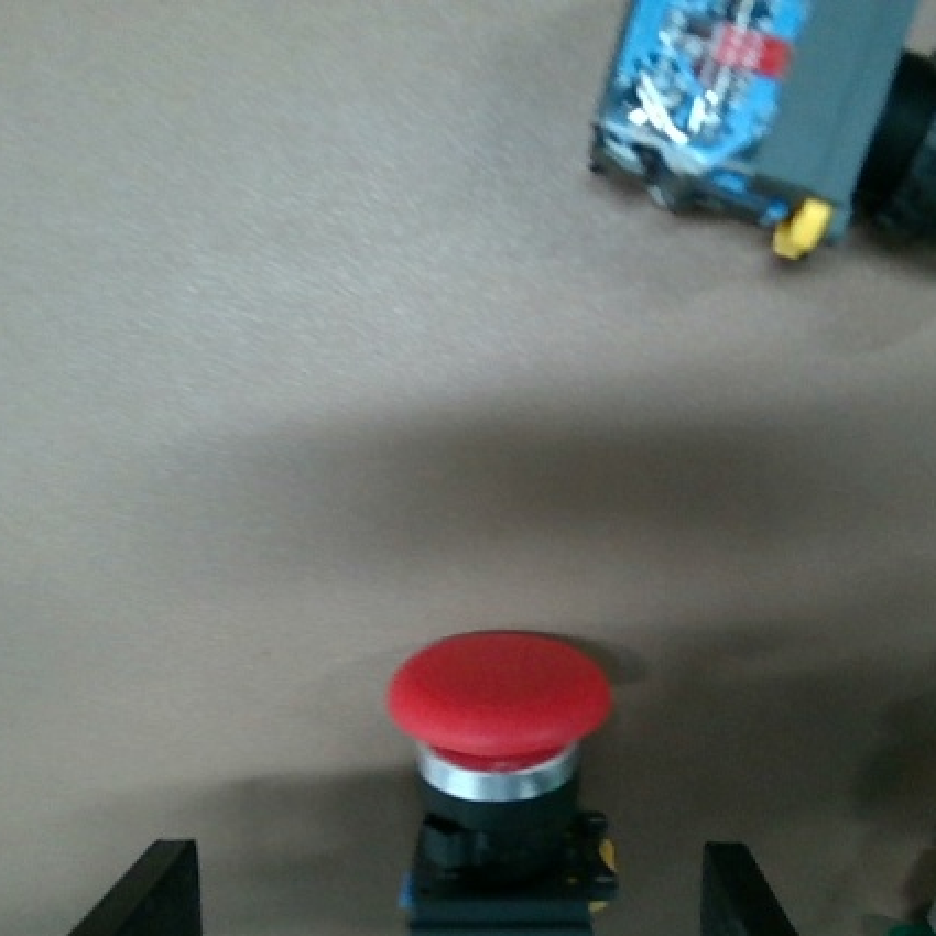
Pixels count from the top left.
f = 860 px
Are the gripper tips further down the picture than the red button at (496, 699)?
Yes.
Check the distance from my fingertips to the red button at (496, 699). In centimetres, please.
3.7 centimetres.
